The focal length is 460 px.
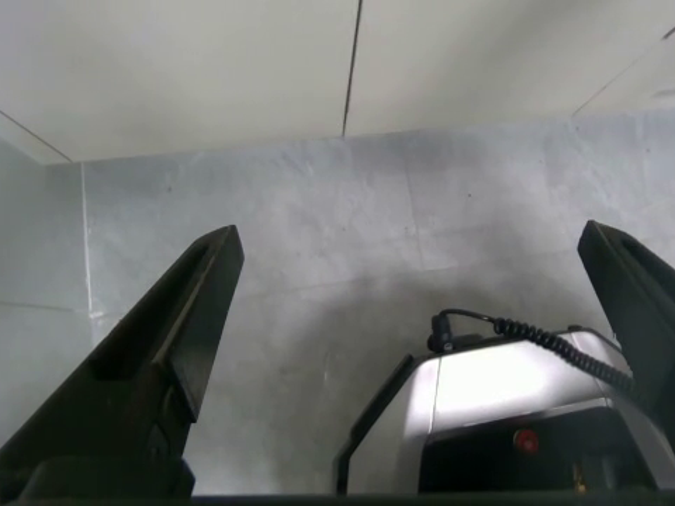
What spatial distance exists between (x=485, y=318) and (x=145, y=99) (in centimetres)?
62.1

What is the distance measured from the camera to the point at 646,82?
2.316 feet

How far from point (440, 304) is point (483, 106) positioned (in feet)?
1.119

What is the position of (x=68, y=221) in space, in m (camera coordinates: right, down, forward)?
(-0.412, -0.049, 0.741)

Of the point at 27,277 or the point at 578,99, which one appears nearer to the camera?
the point at 27,277

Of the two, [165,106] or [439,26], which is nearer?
[439,26]

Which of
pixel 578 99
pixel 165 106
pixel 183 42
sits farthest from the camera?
pixel 578 99

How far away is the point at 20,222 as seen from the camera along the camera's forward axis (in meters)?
0.626

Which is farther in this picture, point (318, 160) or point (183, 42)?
point (318, 160)

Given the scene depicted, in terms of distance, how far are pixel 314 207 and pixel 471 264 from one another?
0.996ft

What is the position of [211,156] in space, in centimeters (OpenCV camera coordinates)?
(-21.8, -16.9, 82.4)

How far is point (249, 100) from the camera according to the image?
594mm

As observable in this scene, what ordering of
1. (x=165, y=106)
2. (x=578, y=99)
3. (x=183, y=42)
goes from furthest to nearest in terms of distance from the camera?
1. (x=578, y=99)
2. (x=165, y=106)
3. (x=183, y=42)

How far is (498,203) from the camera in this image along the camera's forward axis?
0.845 meters

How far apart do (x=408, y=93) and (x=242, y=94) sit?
0.739ft

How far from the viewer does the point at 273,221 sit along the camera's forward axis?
2.675ft

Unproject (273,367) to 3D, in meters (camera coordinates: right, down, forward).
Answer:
(-0.105, 0.190, 0.770)

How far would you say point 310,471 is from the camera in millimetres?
742

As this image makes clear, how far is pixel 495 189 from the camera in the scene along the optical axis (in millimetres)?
850

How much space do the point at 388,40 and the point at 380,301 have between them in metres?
0.436

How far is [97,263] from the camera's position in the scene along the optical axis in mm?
783

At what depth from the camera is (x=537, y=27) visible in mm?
519

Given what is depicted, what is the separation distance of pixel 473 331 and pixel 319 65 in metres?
0.513
